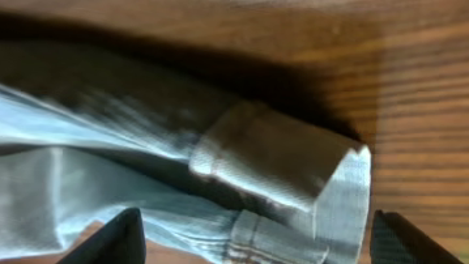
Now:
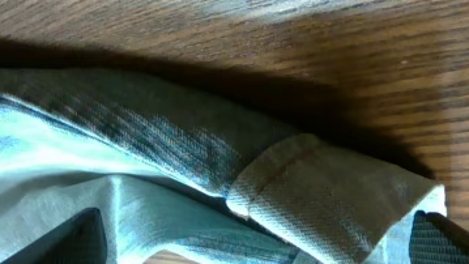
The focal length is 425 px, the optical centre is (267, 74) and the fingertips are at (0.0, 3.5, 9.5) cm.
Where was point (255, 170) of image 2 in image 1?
[217, 132]
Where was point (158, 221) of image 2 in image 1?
[104, 188]
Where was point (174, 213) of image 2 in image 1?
[119, 180]
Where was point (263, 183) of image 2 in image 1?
[225, 142]
